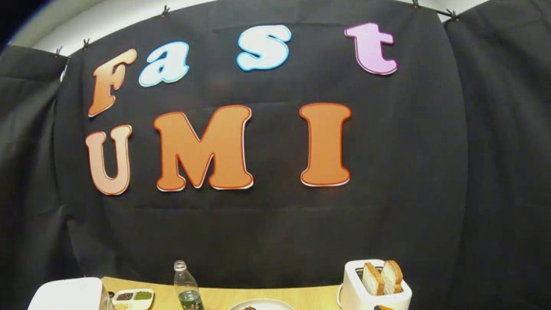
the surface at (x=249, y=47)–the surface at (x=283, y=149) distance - 45.4 centimeters
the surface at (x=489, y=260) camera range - 49.5 centimeters
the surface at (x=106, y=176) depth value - 85.8 centimeters
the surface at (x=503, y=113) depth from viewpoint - 54.1 centimeters
